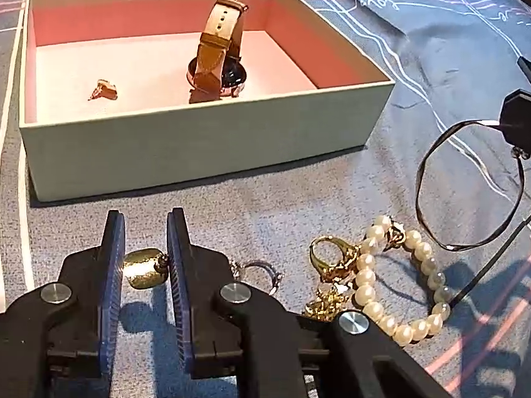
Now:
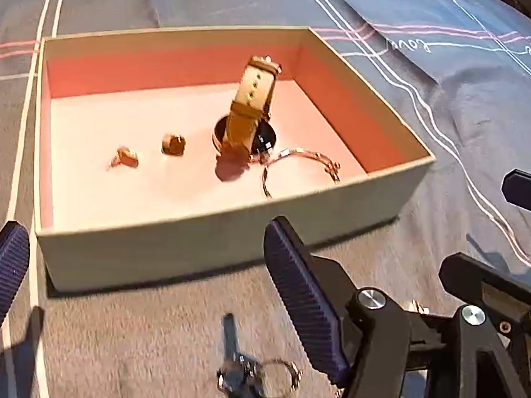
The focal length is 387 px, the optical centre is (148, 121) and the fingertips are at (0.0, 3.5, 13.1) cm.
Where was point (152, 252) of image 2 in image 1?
[130, 151]
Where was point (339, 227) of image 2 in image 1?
[308, 148]
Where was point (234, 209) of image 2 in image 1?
[203, 107]
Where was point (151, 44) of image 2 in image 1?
out of view
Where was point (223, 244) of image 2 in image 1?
[197, 145]
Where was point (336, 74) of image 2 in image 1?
[302, 19]
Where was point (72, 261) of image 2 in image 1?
[54, 161]
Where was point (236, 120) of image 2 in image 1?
[204, 49]
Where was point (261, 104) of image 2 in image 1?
[227, 36]
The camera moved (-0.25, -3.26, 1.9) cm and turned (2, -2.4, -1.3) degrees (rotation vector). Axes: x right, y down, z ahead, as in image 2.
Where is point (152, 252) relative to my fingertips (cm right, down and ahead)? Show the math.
In image 1: (130, 151)
Lens distortion: small
Without the rotation = (130, 151) rotated by (-2, 2.4, 1.3) degrees = (145, 164)
Parallax in y = 164 - 252 = -88 px
Pixels from centre = 164 - 121 = 43 px
Depth = (focal length * move down - pixels from centre * move ahead) / parallax = (387 * (-3.26) - 43 * 1.9) / (-88) = (-1261.62 - 81.7) / (-88) = -1343.32 / (-88) = 15.3 cm
Right of the camera ≈ 0.2 cm
Down from the camera ≈ 5.3 cm
Offset = (right, down, depth) - fingertips = (0.2, 5.3, 15.3) - (0.0, 3.5, 13.1) = (0.2, 1.8, 2.2) cm
Is that point where the fingertips would close? no
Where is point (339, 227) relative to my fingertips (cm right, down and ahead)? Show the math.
In image 1: (308, 148)
Lens distortion: too large to triangulate
Estimated depth ≈ 17.5 cm
Right of the camera ≈ 9.8 cm
Down from the camera ≈ 5.4 cm
Offset = (right, down, depth) - fingertips = (9.8, 5.4, 17.5) - (0.0, 3.5, 13.1) = (9.8, 1.9, 4.4) cm
Is that point where the fingertips would close? no
